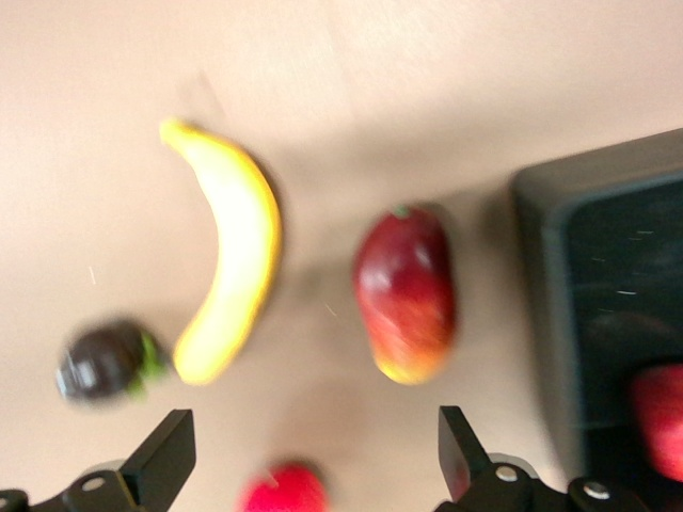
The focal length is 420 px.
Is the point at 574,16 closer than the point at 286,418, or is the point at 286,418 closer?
the point at 574,16

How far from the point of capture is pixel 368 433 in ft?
1.160

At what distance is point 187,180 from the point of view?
28.3cm

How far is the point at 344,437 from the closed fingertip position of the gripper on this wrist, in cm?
21.5

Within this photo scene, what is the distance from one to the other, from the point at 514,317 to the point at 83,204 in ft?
1.055

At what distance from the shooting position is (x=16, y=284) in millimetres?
326

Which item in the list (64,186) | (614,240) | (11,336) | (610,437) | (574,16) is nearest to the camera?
(574,16)

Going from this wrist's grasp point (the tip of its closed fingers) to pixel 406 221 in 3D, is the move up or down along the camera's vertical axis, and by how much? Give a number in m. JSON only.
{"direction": "up", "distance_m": 0.085}

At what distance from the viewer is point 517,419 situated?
33.5 cm

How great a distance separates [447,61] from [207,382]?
0.301m

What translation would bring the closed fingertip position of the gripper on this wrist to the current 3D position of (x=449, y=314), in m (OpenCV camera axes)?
(0.073, -0.030, 0.081)

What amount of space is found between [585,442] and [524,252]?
0.565 feet

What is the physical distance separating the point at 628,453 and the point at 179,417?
0.322 meters

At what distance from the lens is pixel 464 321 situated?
0.998 ft

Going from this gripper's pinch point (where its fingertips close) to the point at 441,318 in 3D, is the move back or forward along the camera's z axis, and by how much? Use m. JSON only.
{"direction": "forward", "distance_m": 0.079}

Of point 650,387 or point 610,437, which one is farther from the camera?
point 610,437

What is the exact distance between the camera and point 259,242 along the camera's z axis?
263 millimetres

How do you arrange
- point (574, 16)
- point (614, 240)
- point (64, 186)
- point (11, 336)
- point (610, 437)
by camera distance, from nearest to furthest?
1. point (574, 16)
2. point (614, 240)
3. point (64, 186)
4. point (610, 437)
5. point (11, 336)

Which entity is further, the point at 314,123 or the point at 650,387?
the point at 650,387

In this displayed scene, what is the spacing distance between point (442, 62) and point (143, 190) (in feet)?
0.702

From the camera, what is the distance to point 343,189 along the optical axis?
0.275 meters

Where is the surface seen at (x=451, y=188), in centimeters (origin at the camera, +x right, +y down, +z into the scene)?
(6.9, -4.7, 26.8)

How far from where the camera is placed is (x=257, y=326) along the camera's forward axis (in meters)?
0.323

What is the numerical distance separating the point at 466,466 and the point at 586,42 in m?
0.237

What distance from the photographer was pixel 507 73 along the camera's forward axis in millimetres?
239

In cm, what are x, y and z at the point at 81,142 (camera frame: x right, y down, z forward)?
(-17.8, -8.0, 27.7)

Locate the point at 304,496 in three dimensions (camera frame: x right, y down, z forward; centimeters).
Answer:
(-3.3, 19.4, 33.7)
